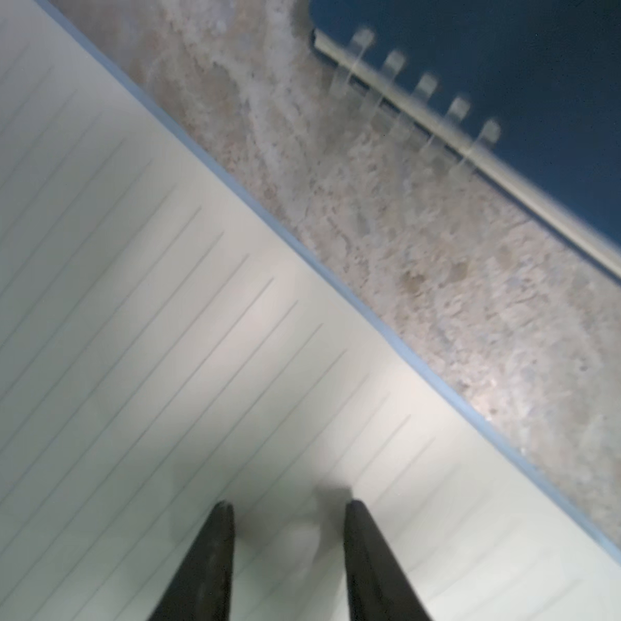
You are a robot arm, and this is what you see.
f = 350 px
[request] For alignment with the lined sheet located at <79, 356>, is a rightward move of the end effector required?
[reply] no
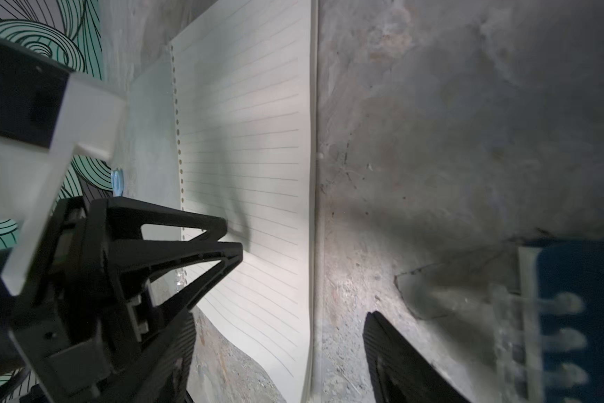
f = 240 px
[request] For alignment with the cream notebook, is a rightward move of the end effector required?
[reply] no
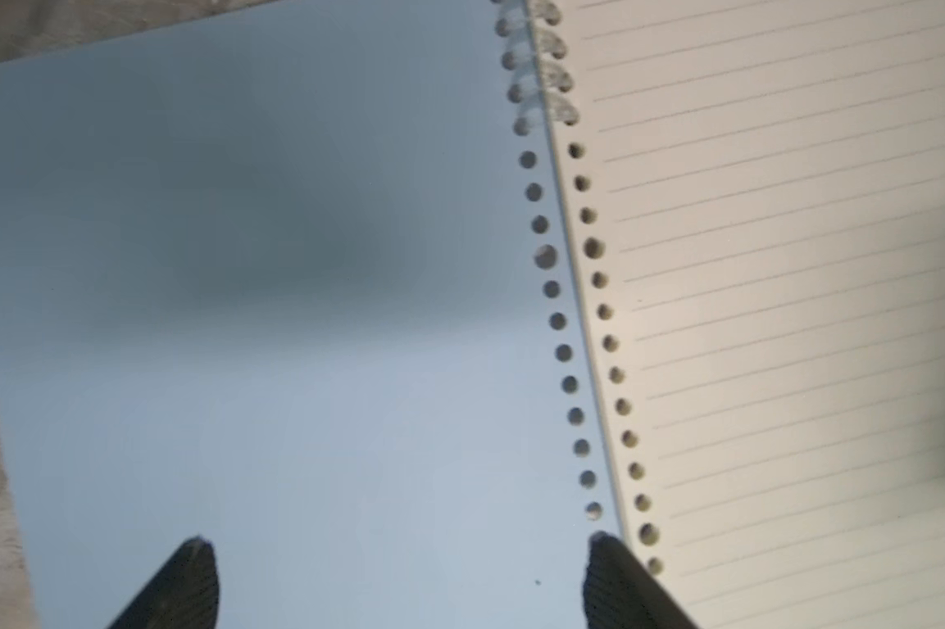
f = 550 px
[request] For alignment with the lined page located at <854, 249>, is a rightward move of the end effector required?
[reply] yes
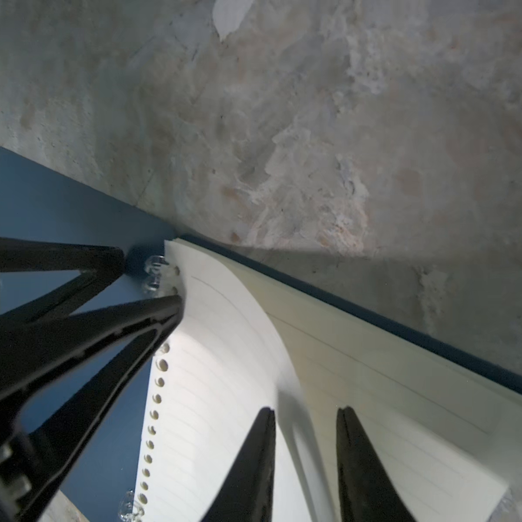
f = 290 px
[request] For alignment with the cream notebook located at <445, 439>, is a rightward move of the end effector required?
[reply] yes
